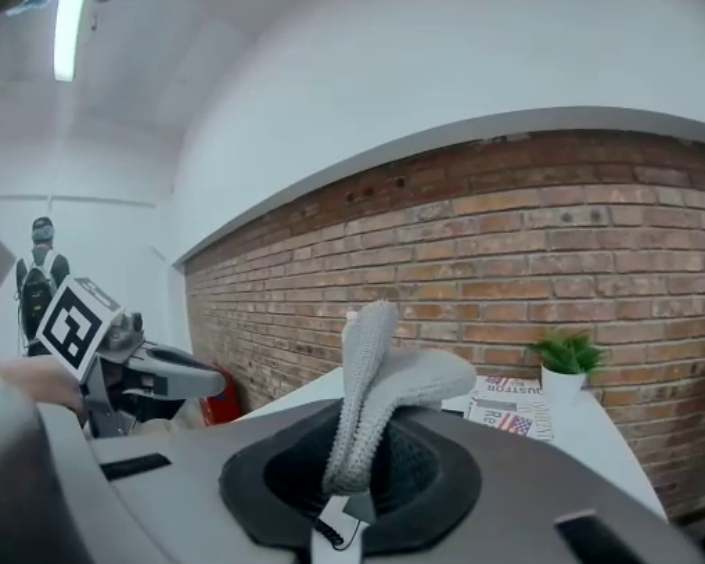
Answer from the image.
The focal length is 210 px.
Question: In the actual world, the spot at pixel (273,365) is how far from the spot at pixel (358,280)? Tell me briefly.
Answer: approx 70 centimetres

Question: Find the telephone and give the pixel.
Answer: I can't find the telephone in this picture.

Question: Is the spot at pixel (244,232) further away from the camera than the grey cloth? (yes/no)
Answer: Yes

